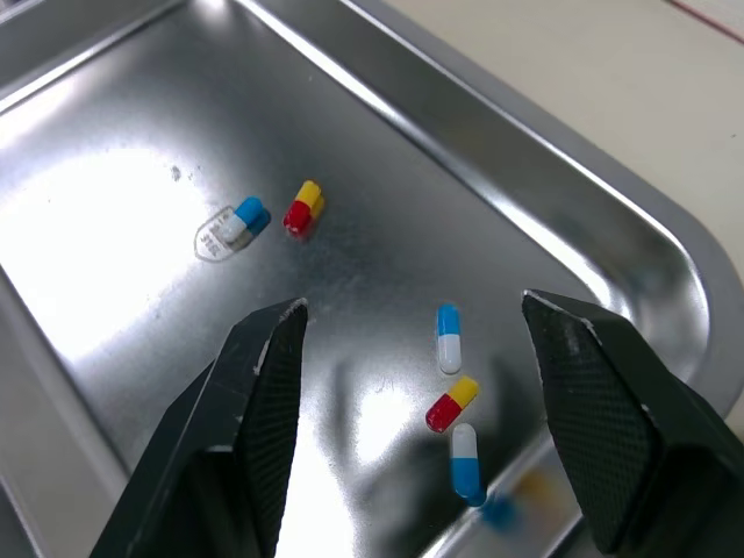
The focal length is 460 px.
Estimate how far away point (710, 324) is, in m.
0.124
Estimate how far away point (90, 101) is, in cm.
21.0
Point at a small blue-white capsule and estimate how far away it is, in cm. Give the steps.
Pixel: (448, 319)
Edges: (447, 304), (450, 373)
Size in pixels = √((450 − 447)² + (373 − 304)²) = 69 px
True size ≈ 2.3 cm
Distance = focal length × true size ÷ size in pixels = 460 × 2.3 ÷ 69 = 15.3 cm
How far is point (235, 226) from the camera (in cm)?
17.0
